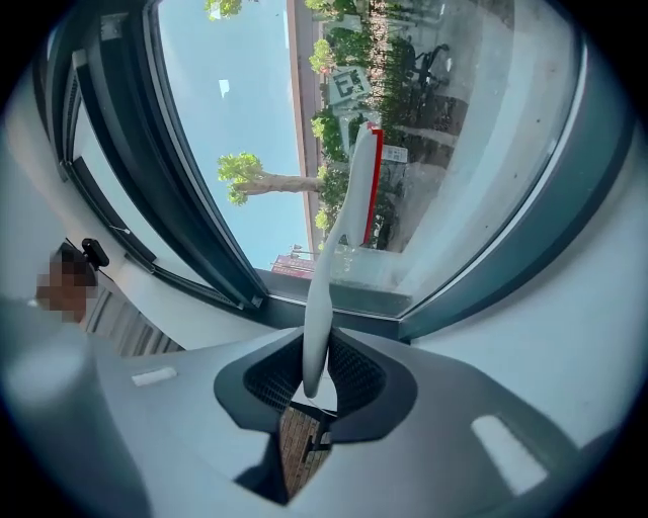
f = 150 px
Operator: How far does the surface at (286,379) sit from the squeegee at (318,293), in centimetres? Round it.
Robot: ~6 centimetres
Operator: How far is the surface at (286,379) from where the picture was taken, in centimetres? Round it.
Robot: ~8 centimetres
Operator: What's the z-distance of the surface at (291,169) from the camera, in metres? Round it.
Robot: ~0.22 metres
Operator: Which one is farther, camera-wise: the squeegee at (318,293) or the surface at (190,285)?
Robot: the surface at (190,285)
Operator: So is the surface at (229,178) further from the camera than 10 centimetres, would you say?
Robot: yes
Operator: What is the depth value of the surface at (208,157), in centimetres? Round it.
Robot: ~21 centimetres
